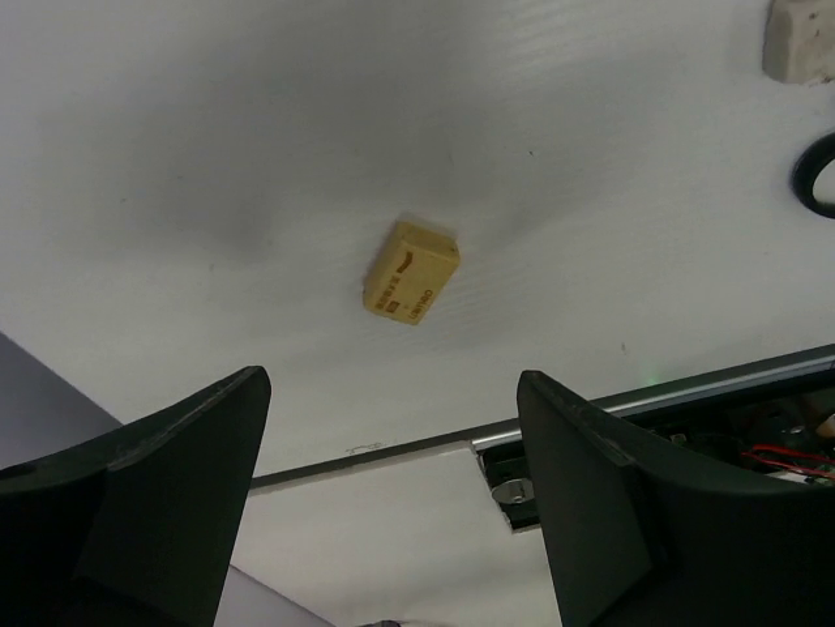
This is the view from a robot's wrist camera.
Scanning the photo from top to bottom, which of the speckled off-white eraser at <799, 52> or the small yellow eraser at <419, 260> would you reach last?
the small yellow eraser
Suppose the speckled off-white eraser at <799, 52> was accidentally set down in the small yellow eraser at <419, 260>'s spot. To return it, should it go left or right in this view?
right
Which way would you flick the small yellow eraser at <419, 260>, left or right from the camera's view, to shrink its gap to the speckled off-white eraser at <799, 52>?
right
